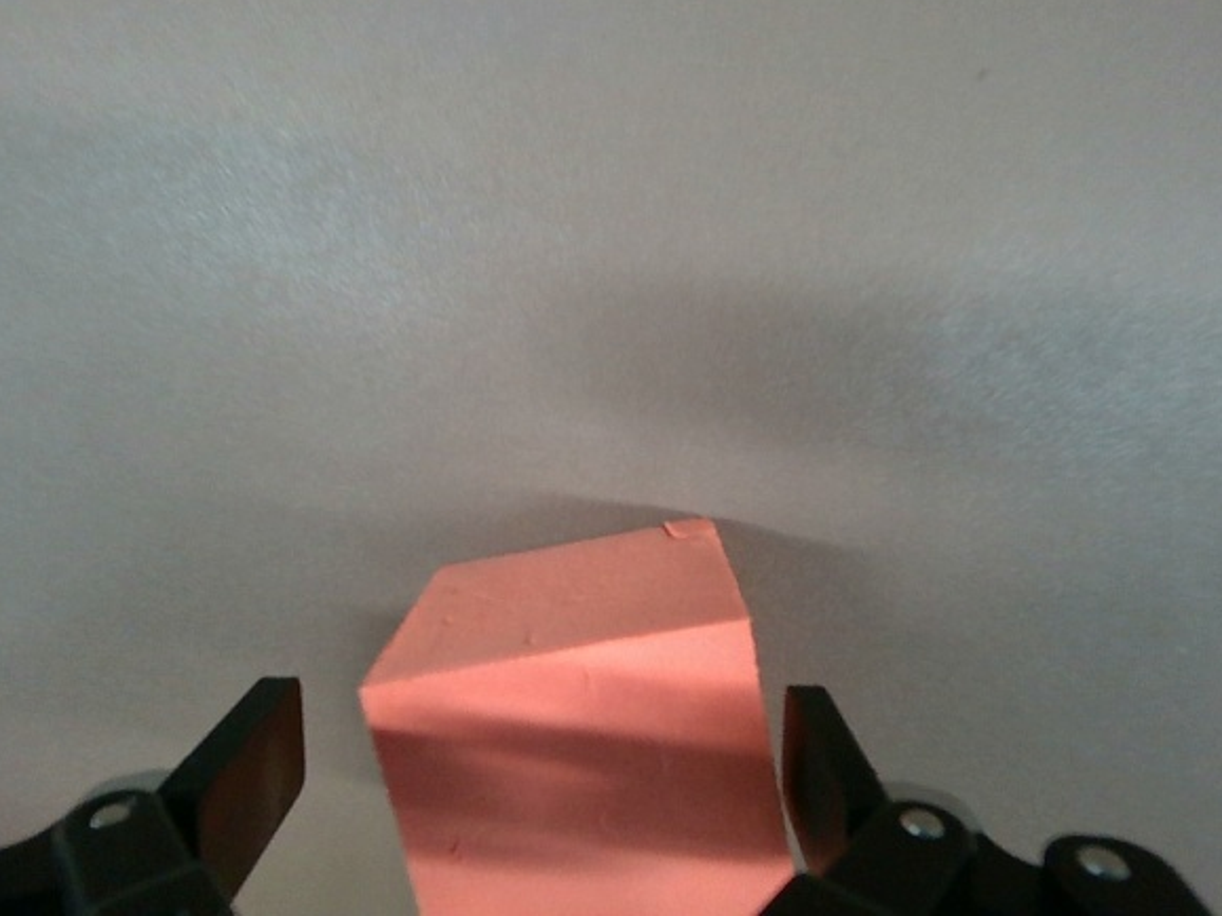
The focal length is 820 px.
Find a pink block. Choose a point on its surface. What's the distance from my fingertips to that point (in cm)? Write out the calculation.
Where the fingertips would meet: pixel (544, 727), depth ≈ 16.4 cm
Pink block: pixel (562, 699), depth ≈ 12.6 cm
Ahead = object depth − fingertip depth = 12.6 − 16.4 = -3.8 cm
Right of the fingertips ≈ 0.5 cm
Down from the fingertips ≈ -1.9 cm
Distance = √(ahead² + right² + down²) = √((-3.8)² + 0.5² + (-1.9)²) = 4.3 cm
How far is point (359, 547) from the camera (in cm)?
18.6
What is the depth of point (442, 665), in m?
0.129
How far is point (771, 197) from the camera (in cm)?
16.9
